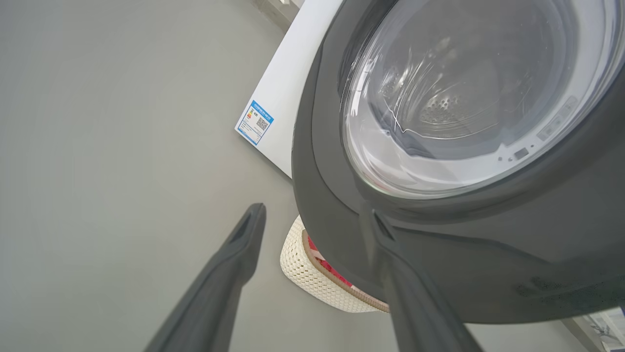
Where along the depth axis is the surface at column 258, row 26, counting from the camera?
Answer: roughly 106.2 centimetres
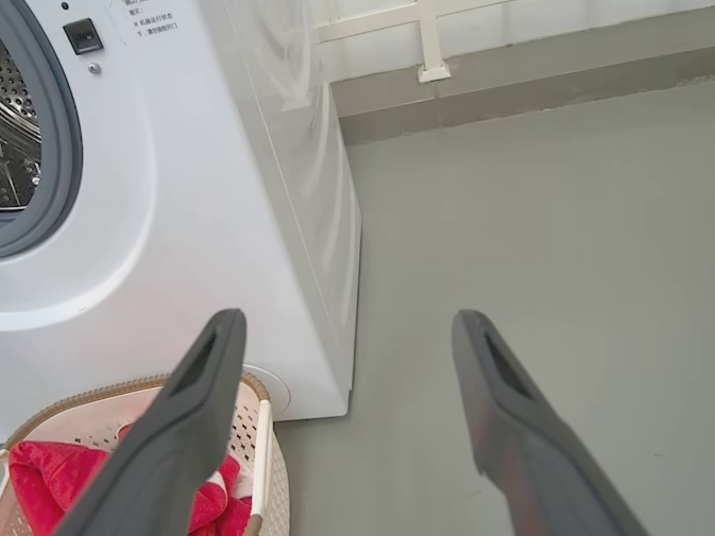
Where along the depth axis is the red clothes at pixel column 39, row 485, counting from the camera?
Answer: roughly 46.4 centimetres
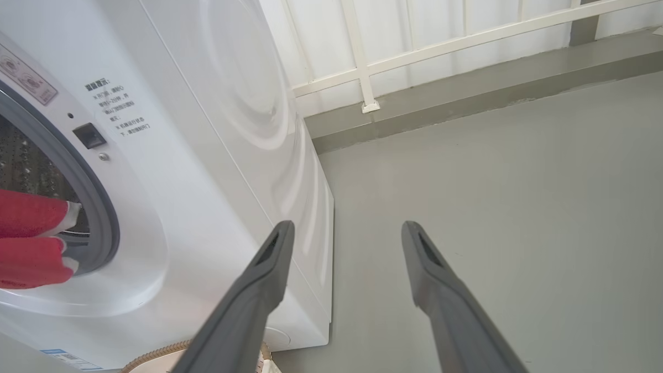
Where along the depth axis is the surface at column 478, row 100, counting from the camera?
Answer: roughly 99.9 centimetres
